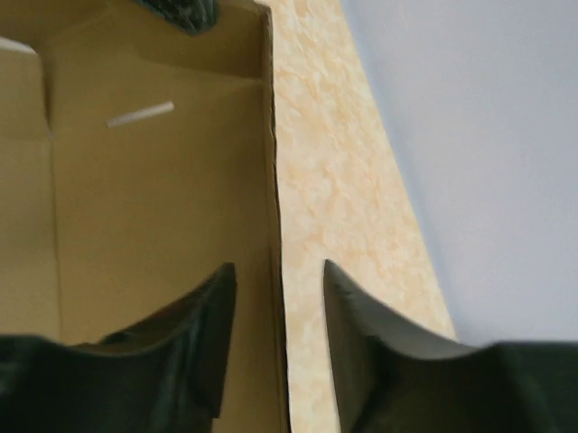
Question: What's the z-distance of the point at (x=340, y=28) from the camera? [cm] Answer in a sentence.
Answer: Relative to the camera, the point at (x=340, y=28) sits at a depth of 48.3 cm.

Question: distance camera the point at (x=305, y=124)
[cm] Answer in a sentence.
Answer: Along the camera's viewing axis, the point at (x=305, y=124) is 43.4 cm out.

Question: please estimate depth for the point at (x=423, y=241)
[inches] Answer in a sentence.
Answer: Looking through the camera, the point at (x=423, y=241) is about 23.8 in away.

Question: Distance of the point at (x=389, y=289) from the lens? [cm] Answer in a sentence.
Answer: In this image, the depth of the point at (x=389, y=289) is roughly 53.5 cm.

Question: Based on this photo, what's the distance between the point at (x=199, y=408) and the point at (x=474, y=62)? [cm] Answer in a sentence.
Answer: The actual distance between the point at (x=199, y=408) and the point at (x=474, y=62) is close to 49.3 cm.

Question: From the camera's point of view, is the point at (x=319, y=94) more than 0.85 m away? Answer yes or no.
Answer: no

